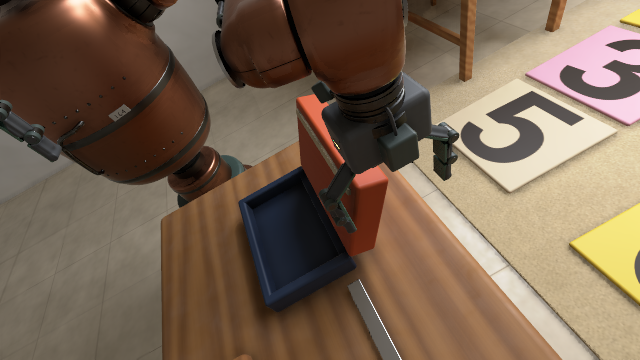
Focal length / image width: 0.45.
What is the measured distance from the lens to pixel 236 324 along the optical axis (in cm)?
55.5

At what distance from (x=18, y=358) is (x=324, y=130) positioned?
2445 mm

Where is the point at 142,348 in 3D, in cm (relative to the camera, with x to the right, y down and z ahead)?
(-89.9, 85.3, 150.3)

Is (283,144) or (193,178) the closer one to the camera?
(193,178)

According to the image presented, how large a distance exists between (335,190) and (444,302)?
0.28 meters

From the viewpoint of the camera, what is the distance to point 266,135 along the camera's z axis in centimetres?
220.6

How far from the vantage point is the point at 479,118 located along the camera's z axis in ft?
5.25

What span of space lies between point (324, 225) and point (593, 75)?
1.80 meters

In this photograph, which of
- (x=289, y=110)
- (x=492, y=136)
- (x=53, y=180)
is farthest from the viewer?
(x=53, y=180)

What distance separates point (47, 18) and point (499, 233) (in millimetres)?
1534

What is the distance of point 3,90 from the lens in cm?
58.9

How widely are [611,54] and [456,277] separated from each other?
1888mm

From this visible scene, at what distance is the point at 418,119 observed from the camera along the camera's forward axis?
0.28 metres

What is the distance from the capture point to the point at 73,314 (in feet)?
5.89

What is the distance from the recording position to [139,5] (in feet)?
2.11

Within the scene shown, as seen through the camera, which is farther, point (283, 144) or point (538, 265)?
point (283, 144)

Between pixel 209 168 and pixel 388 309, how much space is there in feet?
2.62

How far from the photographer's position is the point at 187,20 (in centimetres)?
257.7

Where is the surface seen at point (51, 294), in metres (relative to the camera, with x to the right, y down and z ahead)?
(-1.778, 0.758, 1.965)

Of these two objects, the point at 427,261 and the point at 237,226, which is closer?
the point at 427,261

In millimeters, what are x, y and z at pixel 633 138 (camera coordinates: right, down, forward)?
(1363, -180, 1291)

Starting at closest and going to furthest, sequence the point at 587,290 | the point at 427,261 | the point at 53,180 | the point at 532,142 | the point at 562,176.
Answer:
the point at 427,261
the point at 587,290
the point at 562,176
the point at 532,142
the point at 53,180

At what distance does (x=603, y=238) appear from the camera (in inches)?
43.03
